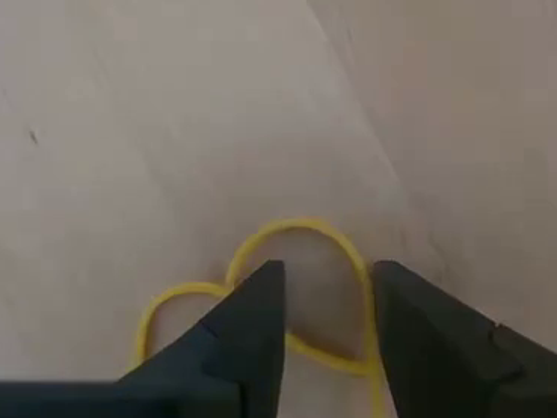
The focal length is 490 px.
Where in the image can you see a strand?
(317, 355)

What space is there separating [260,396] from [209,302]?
0.04m

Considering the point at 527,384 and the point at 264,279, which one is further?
the point at 264,279

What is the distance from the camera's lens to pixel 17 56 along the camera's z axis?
0.338 feet

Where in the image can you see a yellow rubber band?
[298,231]

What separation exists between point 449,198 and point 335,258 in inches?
1.04

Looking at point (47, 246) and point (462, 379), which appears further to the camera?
point (47, 246)

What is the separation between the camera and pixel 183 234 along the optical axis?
4.08 inches

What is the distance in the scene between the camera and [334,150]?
101 millimetres

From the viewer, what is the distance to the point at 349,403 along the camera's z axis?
104 millimetres

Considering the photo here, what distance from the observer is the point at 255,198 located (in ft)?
0.34

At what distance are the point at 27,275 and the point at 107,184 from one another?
0.03 meters

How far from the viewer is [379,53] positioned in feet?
0.33

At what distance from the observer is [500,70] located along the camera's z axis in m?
0.10

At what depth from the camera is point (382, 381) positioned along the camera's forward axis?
10.3 centimetres

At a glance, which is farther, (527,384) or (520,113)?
(520,113)

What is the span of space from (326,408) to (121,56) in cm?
8.6

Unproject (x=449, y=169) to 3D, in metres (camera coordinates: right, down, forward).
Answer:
(0.035, -0.008, 0.100)

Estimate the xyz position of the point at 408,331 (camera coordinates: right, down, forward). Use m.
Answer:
(0.022, 0.021, 0.082)
